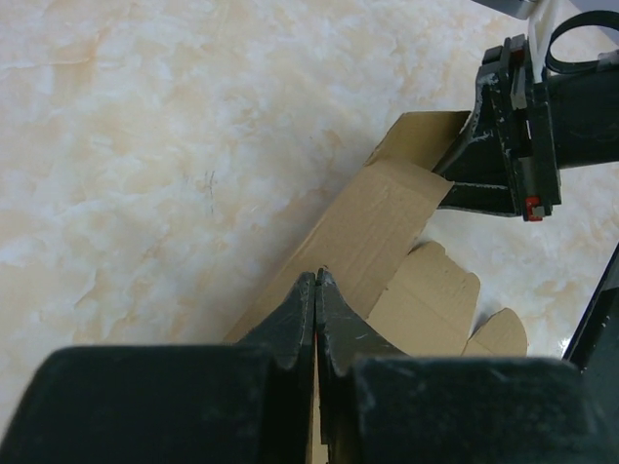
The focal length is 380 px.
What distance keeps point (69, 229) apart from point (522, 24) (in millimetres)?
531

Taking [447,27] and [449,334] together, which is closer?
[449,334]

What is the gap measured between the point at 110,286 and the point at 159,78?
16.9cm

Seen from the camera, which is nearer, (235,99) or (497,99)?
(497,99)

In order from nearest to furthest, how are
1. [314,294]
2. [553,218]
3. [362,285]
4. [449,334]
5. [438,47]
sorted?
[314,294] < [362,285] < [449,334] < [553,218] < [438,47]

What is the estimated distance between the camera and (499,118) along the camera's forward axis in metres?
0.218

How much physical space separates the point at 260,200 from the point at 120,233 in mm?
101

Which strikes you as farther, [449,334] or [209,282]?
[449,334]

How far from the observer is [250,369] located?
34 mm

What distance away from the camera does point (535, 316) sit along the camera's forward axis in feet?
1.090

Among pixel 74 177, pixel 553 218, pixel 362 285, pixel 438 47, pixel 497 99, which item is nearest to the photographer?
pixel 362 285

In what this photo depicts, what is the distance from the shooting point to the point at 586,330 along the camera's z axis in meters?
0.343

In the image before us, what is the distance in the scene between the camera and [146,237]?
10.47 inches

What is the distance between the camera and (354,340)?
0.082 meters

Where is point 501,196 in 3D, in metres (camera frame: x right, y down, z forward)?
(0.133, -0.025, 0.262)

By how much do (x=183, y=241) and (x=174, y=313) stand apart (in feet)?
0.166

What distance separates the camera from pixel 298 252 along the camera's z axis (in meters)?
0.199

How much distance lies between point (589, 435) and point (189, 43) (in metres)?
0.365

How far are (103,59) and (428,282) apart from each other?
1.031 feet

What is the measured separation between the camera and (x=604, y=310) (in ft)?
1.167

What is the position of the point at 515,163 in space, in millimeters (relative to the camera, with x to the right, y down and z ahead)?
(122, -41, 223)

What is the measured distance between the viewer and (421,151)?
26.0 centimetres

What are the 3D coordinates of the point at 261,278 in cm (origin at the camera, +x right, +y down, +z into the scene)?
(-3.5, 3.4, 27.9)
